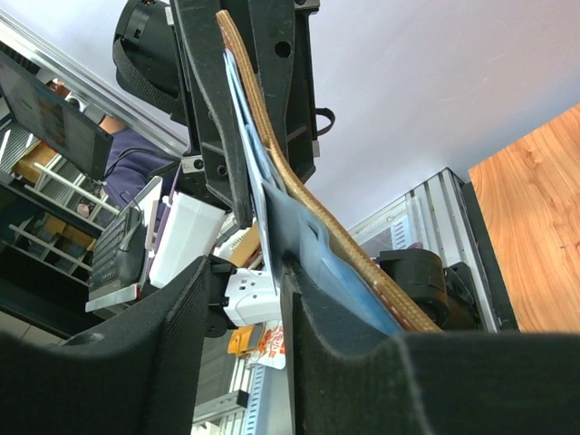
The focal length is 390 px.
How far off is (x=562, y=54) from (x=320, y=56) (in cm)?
32.8

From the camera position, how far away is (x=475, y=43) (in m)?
0.56

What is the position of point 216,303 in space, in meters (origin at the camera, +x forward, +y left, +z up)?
(0.481, 0.093, -0.107)

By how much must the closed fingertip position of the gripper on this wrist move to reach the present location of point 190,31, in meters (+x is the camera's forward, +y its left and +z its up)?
(0.026, 0.029, 0.104)

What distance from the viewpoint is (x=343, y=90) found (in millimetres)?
625

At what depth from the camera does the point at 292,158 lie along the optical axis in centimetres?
20.7

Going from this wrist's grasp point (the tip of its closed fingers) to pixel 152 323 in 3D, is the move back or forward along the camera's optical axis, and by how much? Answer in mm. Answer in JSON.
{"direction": "back", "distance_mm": 66}

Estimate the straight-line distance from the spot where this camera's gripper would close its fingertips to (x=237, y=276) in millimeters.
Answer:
368

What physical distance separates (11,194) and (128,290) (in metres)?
4.38

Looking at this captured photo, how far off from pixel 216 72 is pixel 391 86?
0.50 m

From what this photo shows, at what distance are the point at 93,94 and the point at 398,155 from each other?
0.54 meters

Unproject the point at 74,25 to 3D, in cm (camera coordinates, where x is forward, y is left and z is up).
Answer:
(58.5, 33.9, 30.3)

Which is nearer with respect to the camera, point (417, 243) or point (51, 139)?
point (417, 243)

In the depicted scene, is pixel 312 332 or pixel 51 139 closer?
pixel 312 332

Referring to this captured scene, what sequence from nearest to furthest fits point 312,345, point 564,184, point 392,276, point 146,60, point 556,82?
point 312,345 < point 146,60 < point 392,276 < point 564,184 < point 556,82

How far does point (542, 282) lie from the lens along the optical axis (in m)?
0.47

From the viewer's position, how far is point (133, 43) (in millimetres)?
254

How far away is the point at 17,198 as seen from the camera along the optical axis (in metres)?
3.98

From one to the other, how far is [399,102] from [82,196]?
4152 mm

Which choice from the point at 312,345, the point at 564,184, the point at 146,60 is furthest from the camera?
the point at 564,184

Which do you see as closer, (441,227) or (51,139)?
(441,227)

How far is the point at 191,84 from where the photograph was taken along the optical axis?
19.2 cm

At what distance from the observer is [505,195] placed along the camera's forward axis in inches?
22.63

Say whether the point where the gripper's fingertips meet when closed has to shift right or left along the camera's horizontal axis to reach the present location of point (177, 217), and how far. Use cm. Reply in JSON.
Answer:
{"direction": "left", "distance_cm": 9.3}

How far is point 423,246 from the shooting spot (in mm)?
642

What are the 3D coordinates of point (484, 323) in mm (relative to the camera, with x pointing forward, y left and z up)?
(489, -235, -128)

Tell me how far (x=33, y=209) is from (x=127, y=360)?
482.9 centimetres
